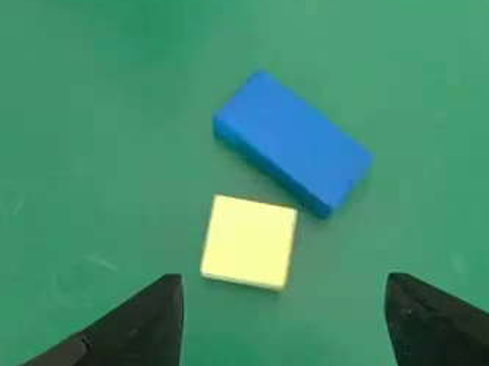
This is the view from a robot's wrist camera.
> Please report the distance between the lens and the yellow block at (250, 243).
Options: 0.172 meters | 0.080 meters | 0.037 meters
0.172 meters
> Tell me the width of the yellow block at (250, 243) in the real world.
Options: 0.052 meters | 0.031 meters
0.031 meters
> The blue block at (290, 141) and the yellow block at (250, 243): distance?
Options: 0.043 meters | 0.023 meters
0.043 meters
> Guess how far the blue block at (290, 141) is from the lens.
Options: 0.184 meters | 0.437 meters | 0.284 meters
0.184 meters
